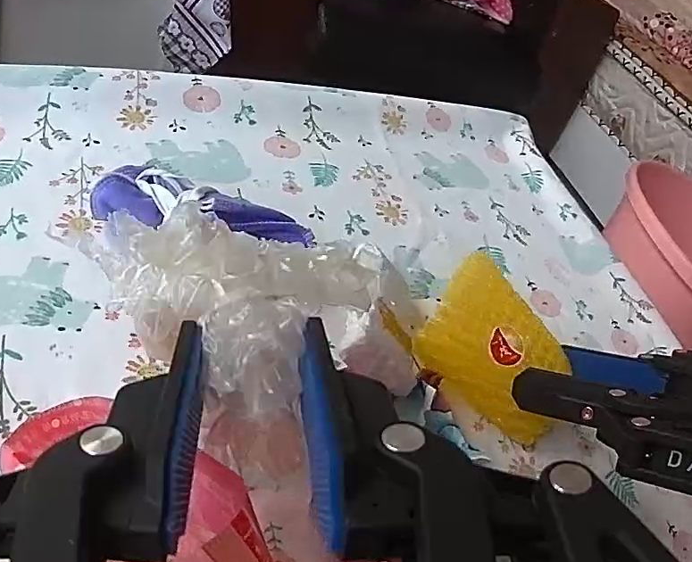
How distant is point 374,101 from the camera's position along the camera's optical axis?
0.378m

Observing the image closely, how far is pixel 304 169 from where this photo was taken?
31.7 cm

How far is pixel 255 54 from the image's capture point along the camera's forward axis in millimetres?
919

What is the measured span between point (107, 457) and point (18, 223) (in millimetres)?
188

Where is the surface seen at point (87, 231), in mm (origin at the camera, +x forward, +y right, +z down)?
(228, -116, -20)

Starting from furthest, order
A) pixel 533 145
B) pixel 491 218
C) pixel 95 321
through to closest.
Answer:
pixel 533 145, pixel 491 218, pixel 95 321

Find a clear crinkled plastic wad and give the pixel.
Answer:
(241, 282)

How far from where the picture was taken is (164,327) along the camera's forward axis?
5.18 inches

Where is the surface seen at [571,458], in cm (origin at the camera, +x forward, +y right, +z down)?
(24.1, 11.1, 8.7)

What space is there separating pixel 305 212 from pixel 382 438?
0.218 metres

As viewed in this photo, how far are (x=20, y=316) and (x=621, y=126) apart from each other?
130.3cm

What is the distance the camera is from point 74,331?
0.639ft

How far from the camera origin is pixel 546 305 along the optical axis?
1.027 ft

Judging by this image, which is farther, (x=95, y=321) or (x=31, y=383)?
(x=95, y=321)

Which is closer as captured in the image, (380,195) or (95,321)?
(95,321)

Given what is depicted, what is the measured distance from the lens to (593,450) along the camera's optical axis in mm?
249

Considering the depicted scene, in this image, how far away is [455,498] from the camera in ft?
0.236

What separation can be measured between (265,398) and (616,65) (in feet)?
4.373
